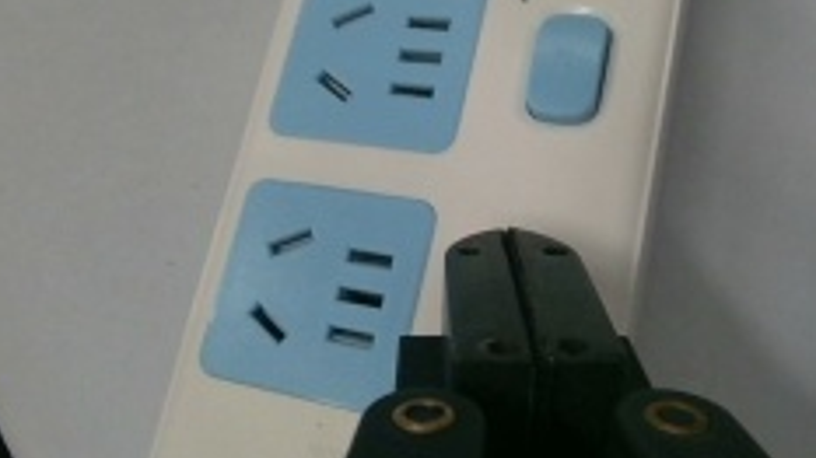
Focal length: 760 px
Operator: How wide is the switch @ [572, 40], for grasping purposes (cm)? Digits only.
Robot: 1.1
